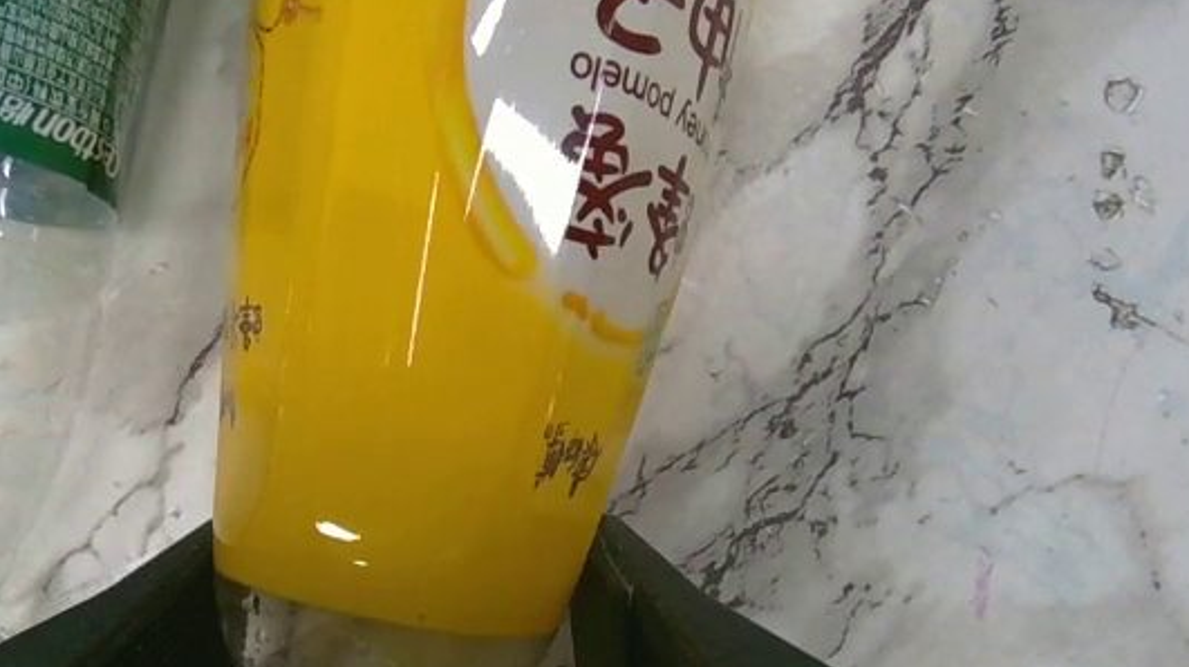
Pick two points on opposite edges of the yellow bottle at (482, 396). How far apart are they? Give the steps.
Real size ≈ 5.1 cm
Endpoints: (224, 354), (633, 421)
Size in the image = √((633 - 224)² + (421 - 354)²) = 414 px
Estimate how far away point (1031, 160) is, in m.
0.158
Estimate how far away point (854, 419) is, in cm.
15.7
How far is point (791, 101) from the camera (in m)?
0.161
